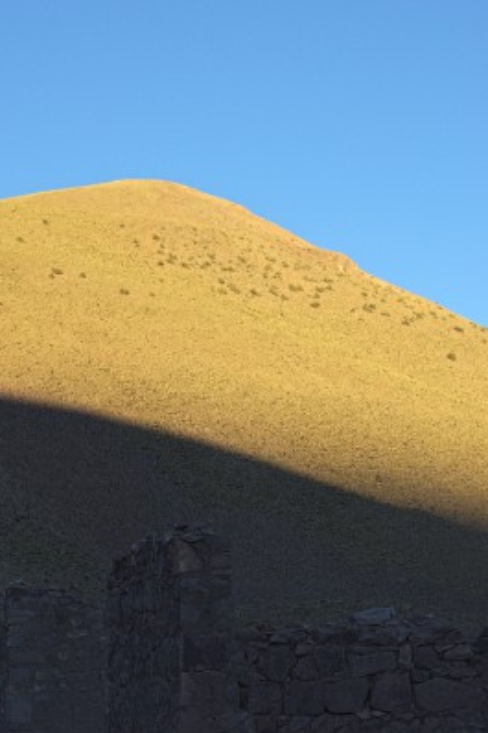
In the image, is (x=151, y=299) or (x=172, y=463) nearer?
(x=172, y=463)

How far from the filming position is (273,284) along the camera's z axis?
77.5 meters

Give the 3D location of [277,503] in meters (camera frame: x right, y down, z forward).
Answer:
(1.13, 4.68, 48.11)

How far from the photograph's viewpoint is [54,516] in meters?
45.3

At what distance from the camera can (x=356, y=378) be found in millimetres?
62627

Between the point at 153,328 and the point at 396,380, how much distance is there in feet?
37.0

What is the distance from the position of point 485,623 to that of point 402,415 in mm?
18003

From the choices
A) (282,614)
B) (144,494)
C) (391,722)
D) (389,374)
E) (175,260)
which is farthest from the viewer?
(175,260)

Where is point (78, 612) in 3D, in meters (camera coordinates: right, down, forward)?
(-2.21, 3.28, 18.79)

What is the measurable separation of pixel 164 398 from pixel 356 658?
44.6 metres

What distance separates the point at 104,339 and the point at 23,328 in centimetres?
355

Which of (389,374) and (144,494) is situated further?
(389,374)

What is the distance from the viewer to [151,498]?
156ft

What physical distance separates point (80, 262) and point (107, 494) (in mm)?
27691

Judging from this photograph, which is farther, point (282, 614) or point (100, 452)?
point (100, 452)

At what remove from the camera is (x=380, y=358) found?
6754 cm

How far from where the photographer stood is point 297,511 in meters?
47.8

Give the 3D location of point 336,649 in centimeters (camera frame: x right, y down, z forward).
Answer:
(75, 231, 1154)

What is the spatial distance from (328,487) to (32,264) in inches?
1047

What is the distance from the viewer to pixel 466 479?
5327 centimetres

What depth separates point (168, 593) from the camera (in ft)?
36.6

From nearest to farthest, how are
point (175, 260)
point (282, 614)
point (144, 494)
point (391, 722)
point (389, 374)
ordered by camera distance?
point (391, 722) → point (282, 614) → point (144, 494) → point (389, 374) → point (175, 260)

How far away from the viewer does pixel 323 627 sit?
471 inches
